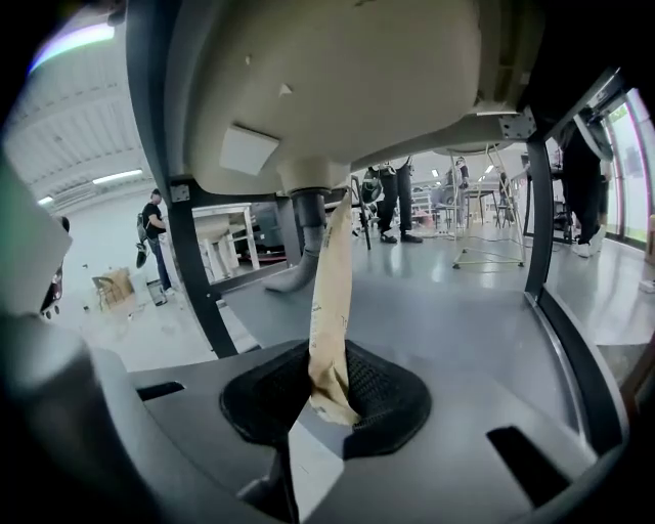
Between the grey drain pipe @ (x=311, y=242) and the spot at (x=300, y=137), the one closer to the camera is the spot at (x=300, y=137).
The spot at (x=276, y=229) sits 122.4 centimeters from the camera.
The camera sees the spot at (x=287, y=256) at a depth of 54.7 centimeters.
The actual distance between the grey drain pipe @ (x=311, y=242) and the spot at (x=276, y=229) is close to 110.2 centimeters.
